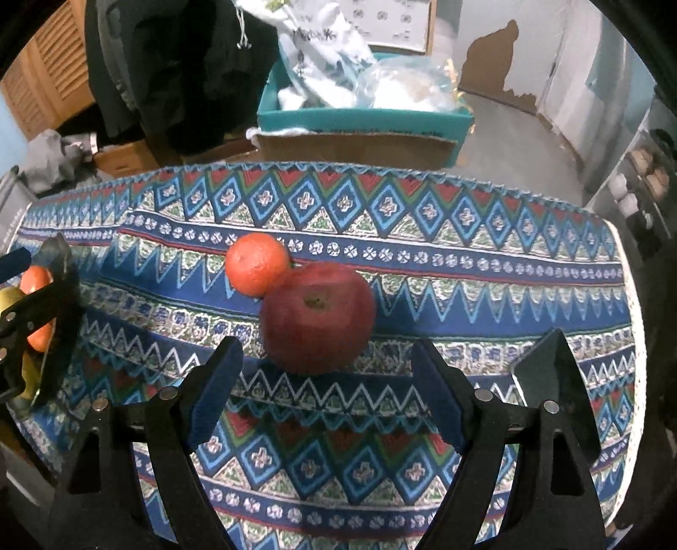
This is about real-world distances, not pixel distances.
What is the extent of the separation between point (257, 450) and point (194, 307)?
11.9 cm

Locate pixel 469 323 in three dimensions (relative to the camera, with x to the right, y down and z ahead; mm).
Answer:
(112, 40, 182)

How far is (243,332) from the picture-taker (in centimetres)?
18.4

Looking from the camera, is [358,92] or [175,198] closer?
[175,198]

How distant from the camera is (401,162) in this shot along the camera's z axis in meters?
0.416

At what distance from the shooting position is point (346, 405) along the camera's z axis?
6.43 inches

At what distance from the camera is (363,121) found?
1.125ft

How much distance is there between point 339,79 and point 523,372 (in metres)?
0.481

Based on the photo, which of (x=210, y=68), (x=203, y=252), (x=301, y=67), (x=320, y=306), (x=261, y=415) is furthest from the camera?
(x=210, y=68)

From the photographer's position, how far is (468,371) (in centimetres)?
16.7

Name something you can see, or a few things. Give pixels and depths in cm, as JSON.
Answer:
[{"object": "red apple", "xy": [317, 317], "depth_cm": 13.3}, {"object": "patterned tablecloth", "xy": [422, 270], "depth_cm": 19.8}, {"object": "bright zigzag cloth", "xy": [486, 296], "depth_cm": 18.8}]

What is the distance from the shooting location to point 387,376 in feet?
0.559

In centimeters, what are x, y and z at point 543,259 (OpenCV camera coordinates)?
(21.2, -1.4, 19.0)

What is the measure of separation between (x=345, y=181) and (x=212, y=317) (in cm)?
15.7

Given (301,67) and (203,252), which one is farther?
(301,67)

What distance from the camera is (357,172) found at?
220mm

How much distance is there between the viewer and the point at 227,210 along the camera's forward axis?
8.72 inches

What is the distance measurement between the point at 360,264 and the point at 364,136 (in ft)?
0.878
